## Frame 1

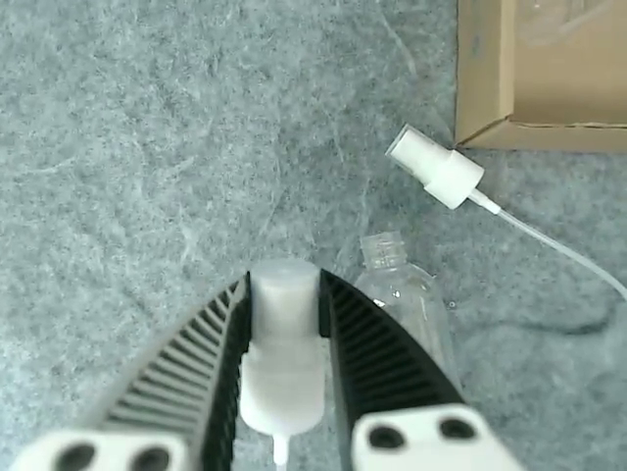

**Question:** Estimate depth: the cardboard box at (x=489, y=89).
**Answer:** 17.5cm

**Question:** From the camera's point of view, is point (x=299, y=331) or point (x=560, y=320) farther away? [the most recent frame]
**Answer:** Point (x=560, y=320)

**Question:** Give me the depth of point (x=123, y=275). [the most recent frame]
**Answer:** 21.6cm

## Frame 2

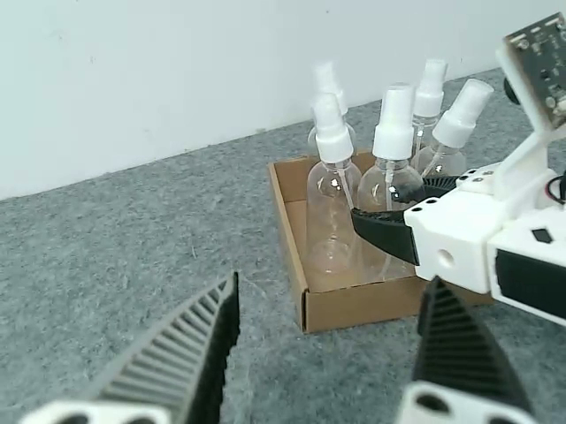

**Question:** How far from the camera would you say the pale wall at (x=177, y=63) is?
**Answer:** 44.0cm

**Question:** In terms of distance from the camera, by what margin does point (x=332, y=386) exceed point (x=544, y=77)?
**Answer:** 11.3cm

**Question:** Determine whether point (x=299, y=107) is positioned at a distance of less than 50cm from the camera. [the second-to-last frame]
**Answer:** Yes

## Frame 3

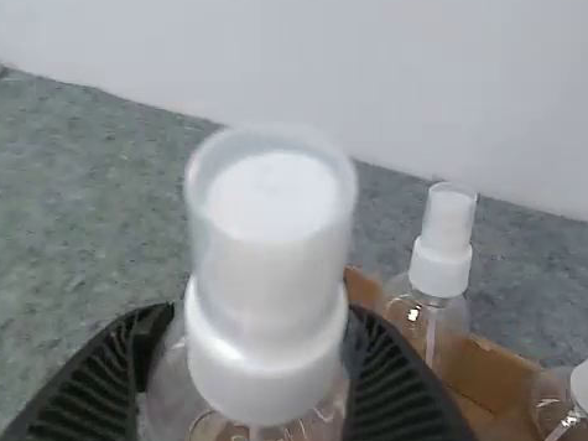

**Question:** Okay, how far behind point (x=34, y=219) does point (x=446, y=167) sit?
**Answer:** 7.3cm

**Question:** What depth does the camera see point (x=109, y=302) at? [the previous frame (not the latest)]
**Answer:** 32.6cm

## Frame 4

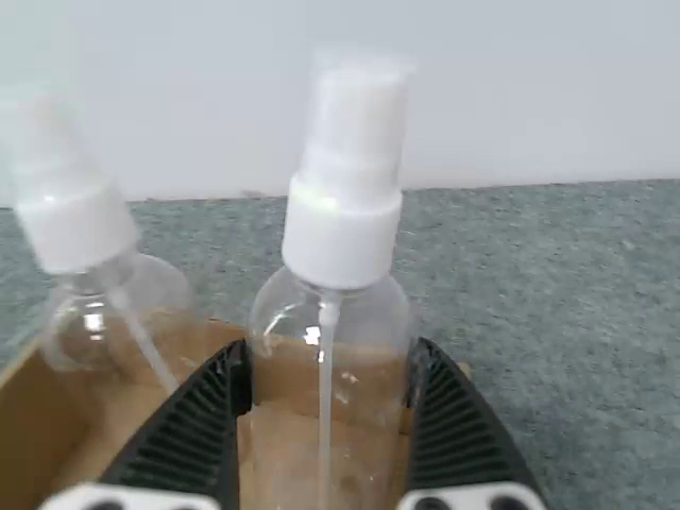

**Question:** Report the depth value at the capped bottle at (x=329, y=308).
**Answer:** 10.7cm

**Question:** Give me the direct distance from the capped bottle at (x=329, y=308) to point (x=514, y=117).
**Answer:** 26.8cm

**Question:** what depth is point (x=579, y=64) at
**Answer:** 30.3cm

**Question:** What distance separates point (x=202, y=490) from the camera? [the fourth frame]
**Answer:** 8.1cm

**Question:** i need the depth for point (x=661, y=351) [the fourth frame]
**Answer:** 23.5cm

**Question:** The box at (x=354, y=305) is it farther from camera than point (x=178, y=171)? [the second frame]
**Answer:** No

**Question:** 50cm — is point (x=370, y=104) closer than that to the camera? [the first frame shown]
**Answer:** Yes

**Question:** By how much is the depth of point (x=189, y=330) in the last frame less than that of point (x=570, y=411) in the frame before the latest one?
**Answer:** 8.4cm

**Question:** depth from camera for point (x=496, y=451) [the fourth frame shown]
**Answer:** 8.6cm

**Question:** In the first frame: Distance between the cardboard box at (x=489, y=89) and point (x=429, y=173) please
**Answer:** 4.3cm

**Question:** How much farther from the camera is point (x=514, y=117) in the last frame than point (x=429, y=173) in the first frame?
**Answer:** 12.1cm

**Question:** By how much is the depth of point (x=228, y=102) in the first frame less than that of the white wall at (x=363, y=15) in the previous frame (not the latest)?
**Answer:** 16.7cm

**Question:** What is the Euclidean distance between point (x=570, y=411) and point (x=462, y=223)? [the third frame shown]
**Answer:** 9.1cm

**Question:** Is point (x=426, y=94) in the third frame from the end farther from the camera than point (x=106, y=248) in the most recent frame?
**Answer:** Yes

